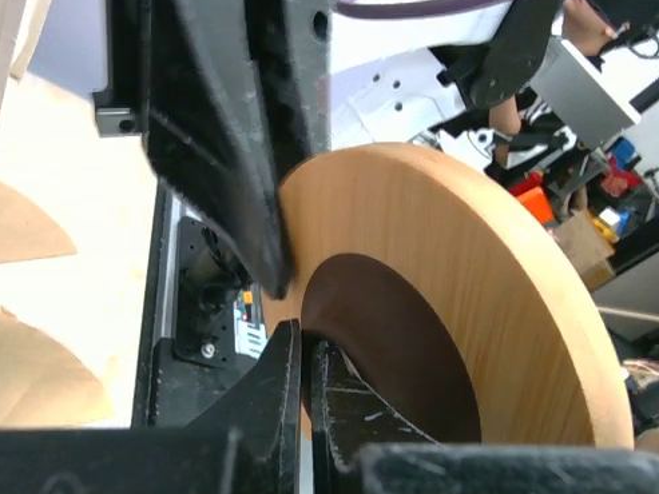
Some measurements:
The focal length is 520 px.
Depth to the spot at (209, 166), please.
about 179 mm
How far back from the lens is the spot at (142, 437)?
about 33 mm
If I drew a straight line from the spot at (209, 166) to the spot at (142, 437), how long would it be?
about 155 mm
How far back from the lens is the spot at (485, 232)?
about 99 mm
How far are the spot at (505, 381) and the spot at (485, 232) from each other?
about 29 mm
is the spot at (43, 178) closer than 1000 mm to the camera
yes
